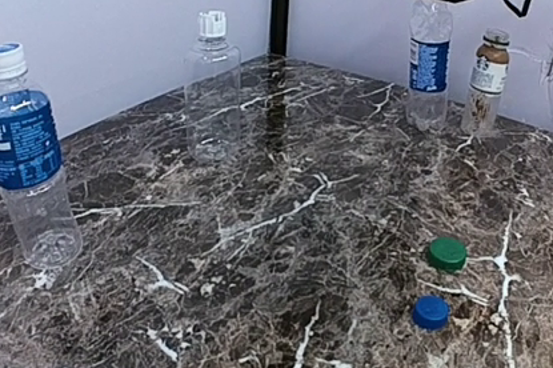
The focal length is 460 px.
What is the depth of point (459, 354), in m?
0.337
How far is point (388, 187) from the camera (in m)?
0.546
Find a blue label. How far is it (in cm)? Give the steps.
Pixel: (429, 58)
Edges: (410, 65), (446, 68)
Apparent size = √((446 - 410)² + (68 - 65)²) = 36 px
True size ≈ 5.3 cm
Distance from the camera = focal length · true size / apparent size = 460 · 5.3 / 36 = 67.7 cm
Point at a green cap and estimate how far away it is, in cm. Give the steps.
Pixel: (448, 254)
Edges: (427, 249), (465, 258)
Apparent size = √((465 - 427)² + (258 - 249)²) = 39 px
True size ≈ 3.9 cm
Distance from the camera = focal length · true size / apparent size = 460 · 3.9 / 39 = 46.0 cm
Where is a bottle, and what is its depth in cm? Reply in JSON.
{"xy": [24, 151], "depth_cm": 31.3}
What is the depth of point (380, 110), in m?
0.757
